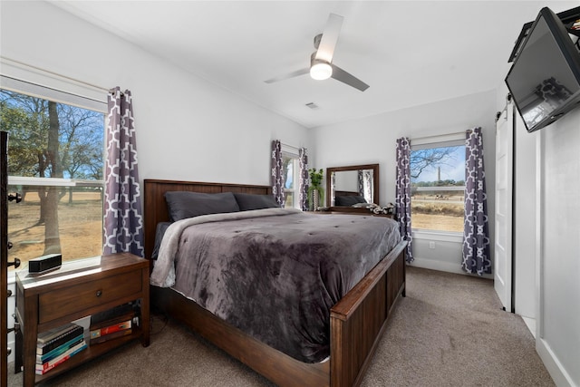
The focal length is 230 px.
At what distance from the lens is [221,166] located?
10.7 feet

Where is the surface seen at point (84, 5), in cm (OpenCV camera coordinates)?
(-166, -152, 188)

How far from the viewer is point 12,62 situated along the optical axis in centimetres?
168

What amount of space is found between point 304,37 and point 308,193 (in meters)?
2.99

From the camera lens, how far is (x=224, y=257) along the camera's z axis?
1.50 metres

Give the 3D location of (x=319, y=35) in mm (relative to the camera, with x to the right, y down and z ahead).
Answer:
(271, -1450, 2141)

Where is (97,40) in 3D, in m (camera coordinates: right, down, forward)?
(-1.74, -1.38, 2.10)

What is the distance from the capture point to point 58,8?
1888mm

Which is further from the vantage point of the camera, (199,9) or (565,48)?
(199,9)

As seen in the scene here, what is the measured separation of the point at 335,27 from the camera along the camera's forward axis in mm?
1803

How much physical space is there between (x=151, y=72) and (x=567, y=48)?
10.4 ft

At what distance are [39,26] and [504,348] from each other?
14.2 feet

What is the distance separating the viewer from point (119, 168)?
6.95 ft

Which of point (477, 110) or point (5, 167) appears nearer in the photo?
point (5, 167)

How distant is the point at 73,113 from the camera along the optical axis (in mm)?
2037

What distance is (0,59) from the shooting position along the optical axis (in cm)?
164

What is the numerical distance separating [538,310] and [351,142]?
3546 mm

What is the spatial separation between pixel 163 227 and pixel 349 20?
2.53m

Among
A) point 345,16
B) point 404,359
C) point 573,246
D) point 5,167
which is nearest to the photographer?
point 5,167

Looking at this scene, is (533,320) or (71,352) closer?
(71,352)

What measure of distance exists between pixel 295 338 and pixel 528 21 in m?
3.10

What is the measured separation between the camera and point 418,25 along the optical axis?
2.09 meters

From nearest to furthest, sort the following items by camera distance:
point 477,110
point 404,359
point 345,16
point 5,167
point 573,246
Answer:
point 5,167 → point 573,246 → point 404,359 → point 345,16 → point 477,110
